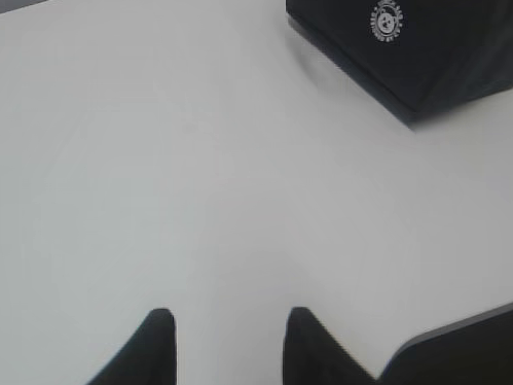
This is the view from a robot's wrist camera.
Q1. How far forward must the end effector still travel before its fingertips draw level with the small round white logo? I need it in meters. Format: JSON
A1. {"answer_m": 0.353}

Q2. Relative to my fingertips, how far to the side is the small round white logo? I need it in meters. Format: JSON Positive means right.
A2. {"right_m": 0.134}

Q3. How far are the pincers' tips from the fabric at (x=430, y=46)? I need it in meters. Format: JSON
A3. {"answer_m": 0.360}

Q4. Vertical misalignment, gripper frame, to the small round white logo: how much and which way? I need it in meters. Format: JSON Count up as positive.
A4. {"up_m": 0.074}

